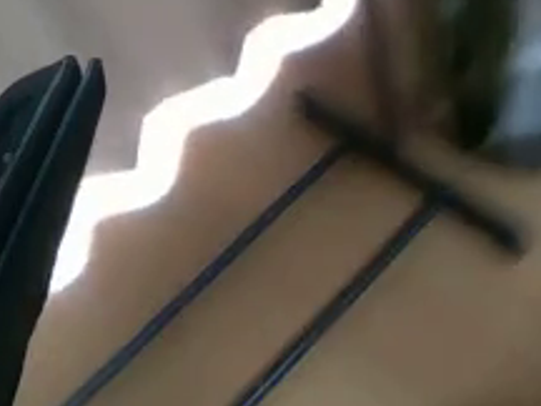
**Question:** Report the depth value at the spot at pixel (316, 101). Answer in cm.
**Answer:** 120.6

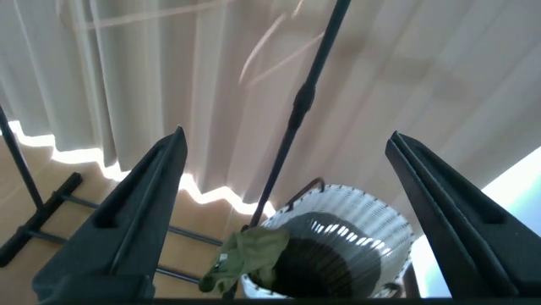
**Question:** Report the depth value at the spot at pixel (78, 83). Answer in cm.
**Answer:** 94.1

